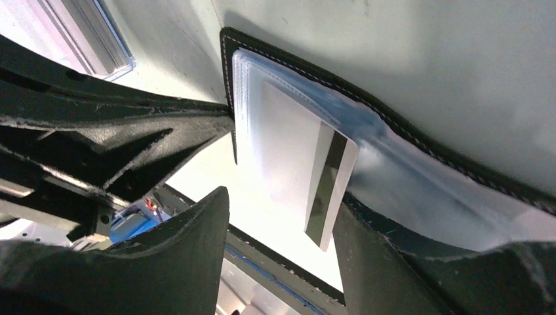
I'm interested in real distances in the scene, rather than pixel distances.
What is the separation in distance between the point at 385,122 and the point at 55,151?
14.7 centimetres

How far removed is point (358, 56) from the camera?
0.315ft

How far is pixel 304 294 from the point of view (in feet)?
1.01

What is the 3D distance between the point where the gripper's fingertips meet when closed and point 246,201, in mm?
108

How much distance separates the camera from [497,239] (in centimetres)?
9.8

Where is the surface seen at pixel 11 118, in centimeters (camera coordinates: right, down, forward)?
(-10.3, -1.5, 10.7)

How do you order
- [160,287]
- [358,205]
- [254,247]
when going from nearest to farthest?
[160,287]
[358,205]
[254,247]

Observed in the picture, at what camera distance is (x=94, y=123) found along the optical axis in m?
0.12

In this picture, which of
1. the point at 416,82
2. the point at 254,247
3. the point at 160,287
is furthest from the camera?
the point at 254,247

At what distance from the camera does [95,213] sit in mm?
154

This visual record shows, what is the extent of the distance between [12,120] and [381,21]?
0.14 m

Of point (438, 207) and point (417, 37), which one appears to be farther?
point (438, 207)

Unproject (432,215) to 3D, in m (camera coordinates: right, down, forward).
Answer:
(0.059, 0.022, 0.109)

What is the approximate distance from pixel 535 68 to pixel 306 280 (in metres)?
0.26

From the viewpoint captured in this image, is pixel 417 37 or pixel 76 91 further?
pixel 76 91

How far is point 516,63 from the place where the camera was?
0.229ft

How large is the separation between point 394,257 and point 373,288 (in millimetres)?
20

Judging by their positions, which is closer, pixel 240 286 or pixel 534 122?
pixel 534 122

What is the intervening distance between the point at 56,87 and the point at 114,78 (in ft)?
0.32

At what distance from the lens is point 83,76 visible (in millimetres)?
139

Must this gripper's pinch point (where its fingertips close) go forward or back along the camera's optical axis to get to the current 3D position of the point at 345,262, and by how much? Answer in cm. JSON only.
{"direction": "back", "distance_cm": 3.8}

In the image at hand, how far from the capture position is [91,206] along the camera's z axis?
156 mm

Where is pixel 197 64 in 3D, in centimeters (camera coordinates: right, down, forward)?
(-4.8, -5.5, 16.4)

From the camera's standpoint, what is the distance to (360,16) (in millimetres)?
87

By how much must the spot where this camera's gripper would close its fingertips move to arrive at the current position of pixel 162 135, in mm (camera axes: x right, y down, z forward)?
(-62, -29, 1)

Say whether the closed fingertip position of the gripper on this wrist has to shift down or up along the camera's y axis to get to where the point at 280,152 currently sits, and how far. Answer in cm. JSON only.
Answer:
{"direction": "up", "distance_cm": 2.0}

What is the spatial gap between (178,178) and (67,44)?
0.18 meters
